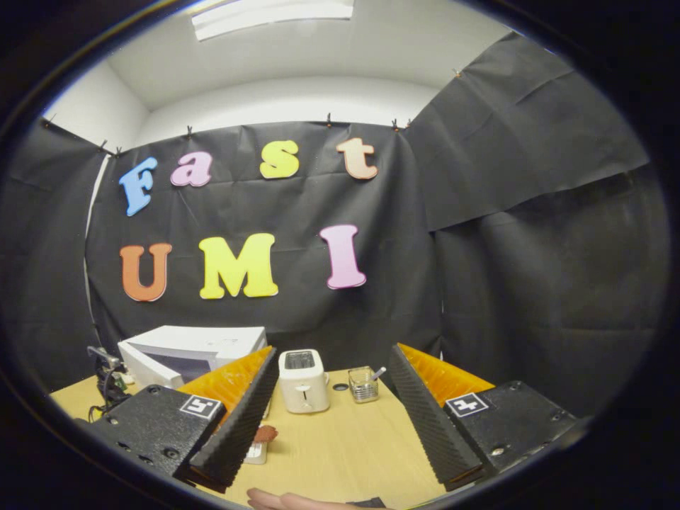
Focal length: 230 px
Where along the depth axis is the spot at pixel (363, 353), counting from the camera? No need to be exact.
88 centimetres
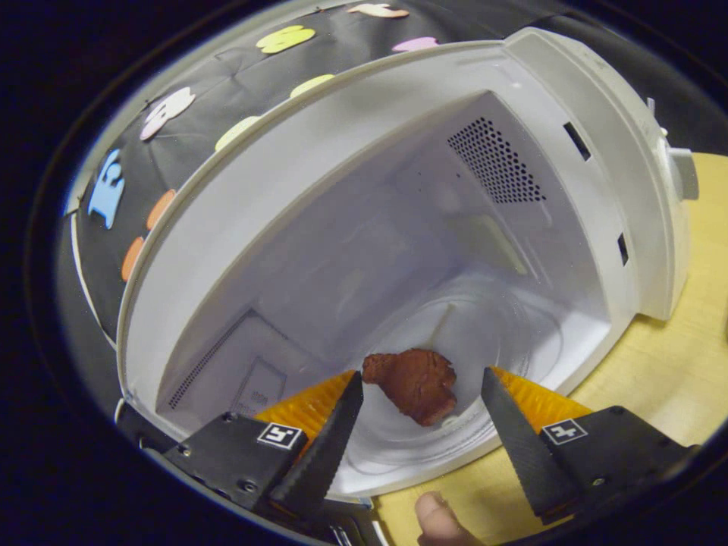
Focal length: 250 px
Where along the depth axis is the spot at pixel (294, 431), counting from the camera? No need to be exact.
7 centimetres
